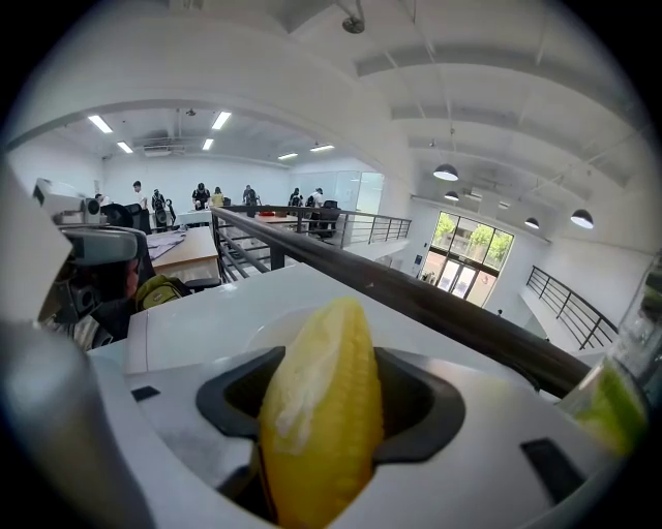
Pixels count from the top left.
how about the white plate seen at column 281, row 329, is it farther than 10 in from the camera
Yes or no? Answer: No
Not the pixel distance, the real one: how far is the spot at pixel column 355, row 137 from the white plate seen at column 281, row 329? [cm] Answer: Best guess: 346.8 cm.
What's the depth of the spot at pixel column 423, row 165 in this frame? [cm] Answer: Somewhere near 452.1 cm.
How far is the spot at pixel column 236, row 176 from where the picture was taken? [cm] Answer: Depth: 448.3 cm.
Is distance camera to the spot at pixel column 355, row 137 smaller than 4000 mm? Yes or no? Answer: Yes
